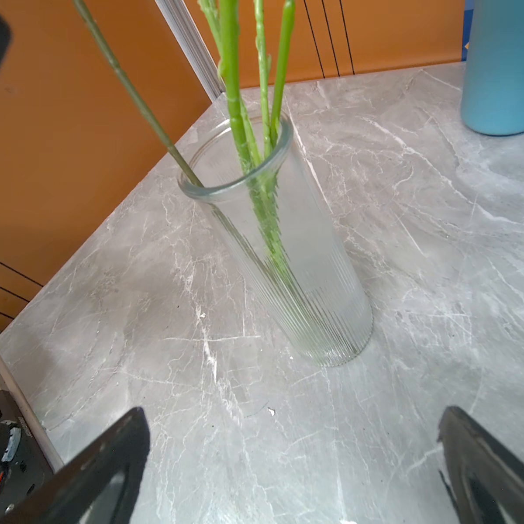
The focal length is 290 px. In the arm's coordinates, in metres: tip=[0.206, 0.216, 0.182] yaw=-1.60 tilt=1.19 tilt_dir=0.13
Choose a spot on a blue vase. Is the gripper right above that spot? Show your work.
Blue vase: pixel (521, 31)
Where the gripper would land: (377, 472)
Error right in the picture: about 0.209 m
Error up in the picture: about 0.304 m
Picture right, in the arm's axes = (cos(yaw), sin(yaw)) = (cos(-1.60), sin(-1.60)) = (-0.029, -1.000)
Picture up, in the arm's axes = (-sin(yaw), cos(yaw)) = (1.000, -0.029)
Move = error right * picture right + error up * picture up = 0.209 * (-0.029, -1.000) + 0.304 * (1.000, -0.029) = (0.298, -0.218) m
Goal = tip + move = (0.206, 0.216) + (0.298, -0.218) = (0.504, -0.002) m
Length of the move = sqrt(0.298^2 + (-0.218)^2) = 0.369 m
Lined up (within 0.02 m)? 0.369 >= 0.02, so no
